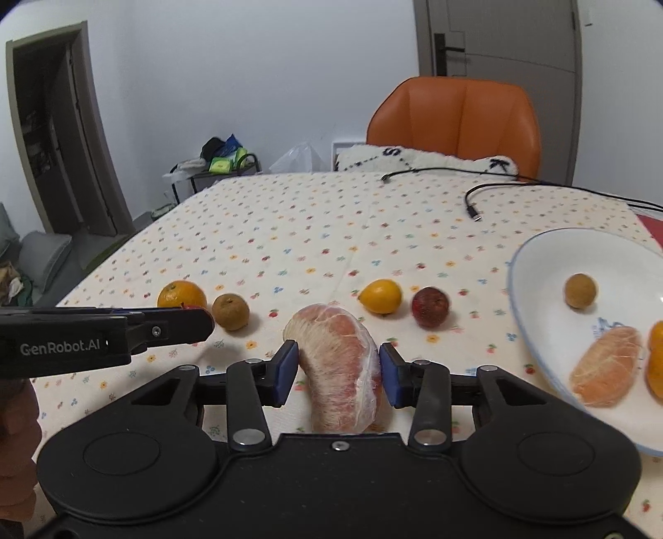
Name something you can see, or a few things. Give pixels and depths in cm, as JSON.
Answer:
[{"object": "peeled pomelo chunk", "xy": [338, 365], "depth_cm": 12.0}, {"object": "white cushion", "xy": [427, 159], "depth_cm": 70.9}, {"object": "yellow fruit", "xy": [381, 295], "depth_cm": 20.5}, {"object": "brownish fruit", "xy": [230, 311], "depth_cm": 20.2}, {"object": "white bowl", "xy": [538, 265], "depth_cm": 19.2}, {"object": "small brown fruit", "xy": [580, 291], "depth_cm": 16.8}]

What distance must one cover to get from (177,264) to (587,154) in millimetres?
1735

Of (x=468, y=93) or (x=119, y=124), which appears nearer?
(x=468, y=93)

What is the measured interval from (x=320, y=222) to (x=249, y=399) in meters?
0.282

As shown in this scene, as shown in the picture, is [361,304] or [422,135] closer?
[361,304]

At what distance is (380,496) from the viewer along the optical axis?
0.042 m

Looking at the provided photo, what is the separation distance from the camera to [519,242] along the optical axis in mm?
264

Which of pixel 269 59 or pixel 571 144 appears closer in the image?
pixel 571 144

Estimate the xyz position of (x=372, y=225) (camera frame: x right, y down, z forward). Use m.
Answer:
(0.033, -0.051, 0.323)

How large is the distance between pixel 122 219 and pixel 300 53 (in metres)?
2.043

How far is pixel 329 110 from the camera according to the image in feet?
5.091

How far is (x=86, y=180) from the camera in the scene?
202.7 cm

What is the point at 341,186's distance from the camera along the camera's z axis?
43.0 centimetres

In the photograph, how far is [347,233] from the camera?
0.313 meters

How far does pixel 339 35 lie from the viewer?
1278 millimetres

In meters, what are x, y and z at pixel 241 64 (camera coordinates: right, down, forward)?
(-0.599, -1.258, 1.485)

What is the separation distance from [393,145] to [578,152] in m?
1.240

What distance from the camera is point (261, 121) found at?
1687 millimetres
